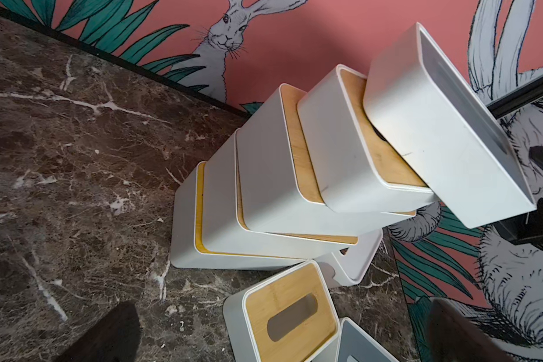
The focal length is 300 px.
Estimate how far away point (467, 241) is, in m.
0.744
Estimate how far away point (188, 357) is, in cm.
40.2
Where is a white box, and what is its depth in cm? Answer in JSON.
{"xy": [425, 109], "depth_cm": 23.5}
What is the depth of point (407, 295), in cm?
82.5
